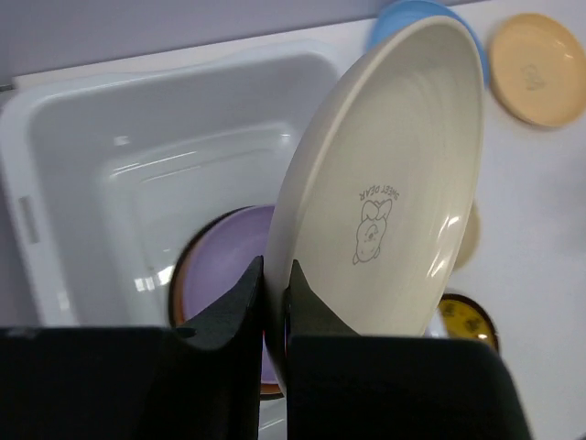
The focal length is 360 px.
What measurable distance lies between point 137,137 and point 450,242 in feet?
1.15

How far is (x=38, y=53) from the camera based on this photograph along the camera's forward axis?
404 mm

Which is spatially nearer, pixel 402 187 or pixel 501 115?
pixel 402 187

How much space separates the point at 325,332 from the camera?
0.252ft

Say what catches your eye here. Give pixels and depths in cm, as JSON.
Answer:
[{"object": "large cream plate", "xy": [385, 183], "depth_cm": 19.1}]

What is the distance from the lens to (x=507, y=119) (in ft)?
1.88

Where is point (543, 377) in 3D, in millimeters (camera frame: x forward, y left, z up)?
(522, -371, -228)

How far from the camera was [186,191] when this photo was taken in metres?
0.45

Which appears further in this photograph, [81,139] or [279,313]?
[81,139]

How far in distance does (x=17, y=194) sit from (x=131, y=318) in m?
0.18

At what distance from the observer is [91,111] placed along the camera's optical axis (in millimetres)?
338

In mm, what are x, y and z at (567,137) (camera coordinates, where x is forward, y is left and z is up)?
(594, -462, 143)

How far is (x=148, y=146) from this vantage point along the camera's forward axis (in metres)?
0.43

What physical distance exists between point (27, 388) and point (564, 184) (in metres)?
0.72

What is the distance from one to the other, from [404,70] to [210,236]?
0.28 meters

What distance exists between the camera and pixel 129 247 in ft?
1.38

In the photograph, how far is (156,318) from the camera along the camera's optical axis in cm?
41.5

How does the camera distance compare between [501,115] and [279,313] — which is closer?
[279,313]
